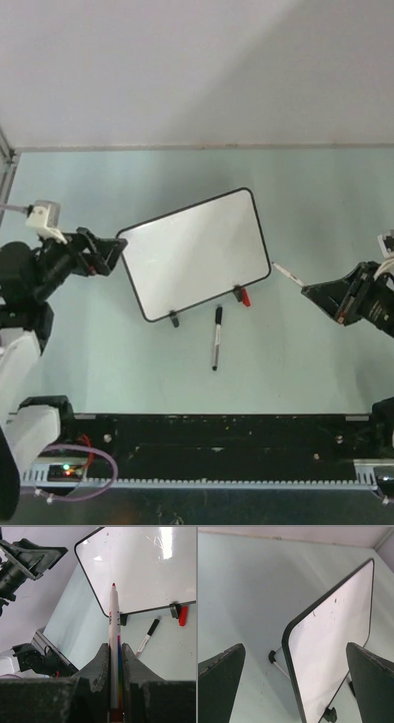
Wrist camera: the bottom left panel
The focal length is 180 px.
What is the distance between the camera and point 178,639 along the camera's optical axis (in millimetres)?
347

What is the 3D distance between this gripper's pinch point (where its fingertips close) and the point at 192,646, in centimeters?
24.4

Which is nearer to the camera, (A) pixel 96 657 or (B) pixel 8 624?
(A) pixel 96 657

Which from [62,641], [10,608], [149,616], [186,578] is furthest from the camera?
[10,608]

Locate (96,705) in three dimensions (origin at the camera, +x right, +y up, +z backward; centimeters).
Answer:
(0.0, -2.7, -5.8)

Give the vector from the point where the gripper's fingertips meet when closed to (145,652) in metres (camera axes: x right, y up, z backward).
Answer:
(0.095, -0.045, -0.251)

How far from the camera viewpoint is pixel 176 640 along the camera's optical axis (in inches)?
13.78

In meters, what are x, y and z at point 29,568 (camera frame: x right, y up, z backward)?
(-0.152, 0.127, -0.413)

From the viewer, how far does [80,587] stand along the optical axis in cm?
73.1

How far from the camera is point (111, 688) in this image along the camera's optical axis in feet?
0.322

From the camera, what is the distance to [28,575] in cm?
41.6

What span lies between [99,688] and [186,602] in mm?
334

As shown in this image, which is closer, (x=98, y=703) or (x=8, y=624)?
(x=98, y=703)

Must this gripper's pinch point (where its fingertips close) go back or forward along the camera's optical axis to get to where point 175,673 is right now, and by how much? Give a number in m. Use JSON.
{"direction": "forward", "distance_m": 0.184}

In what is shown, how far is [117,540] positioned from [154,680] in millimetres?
359

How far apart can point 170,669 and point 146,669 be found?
0.954 ft

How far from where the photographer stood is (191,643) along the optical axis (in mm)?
326

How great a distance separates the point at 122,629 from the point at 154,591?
0.482 ft

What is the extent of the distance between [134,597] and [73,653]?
306 mm

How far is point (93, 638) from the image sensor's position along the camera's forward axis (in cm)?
55.8

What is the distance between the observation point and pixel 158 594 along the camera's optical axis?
370mm

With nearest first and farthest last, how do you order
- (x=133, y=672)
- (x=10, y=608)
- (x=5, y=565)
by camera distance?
1. (x=133, y=672)
2. (x=5, y=565)
3. (x=10, y=608)

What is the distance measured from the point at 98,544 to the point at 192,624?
270mm

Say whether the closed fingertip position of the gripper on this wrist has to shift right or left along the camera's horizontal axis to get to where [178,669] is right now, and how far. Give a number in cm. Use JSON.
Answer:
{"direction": "right", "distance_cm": 14.3}

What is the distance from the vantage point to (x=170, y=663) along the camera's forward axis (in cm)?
34.5

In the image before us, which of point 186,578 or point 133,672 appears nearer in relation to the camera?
point 133,672

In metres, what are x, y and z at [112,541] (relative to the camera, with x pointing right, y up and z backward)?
(0.033, 0.180, -0.374)
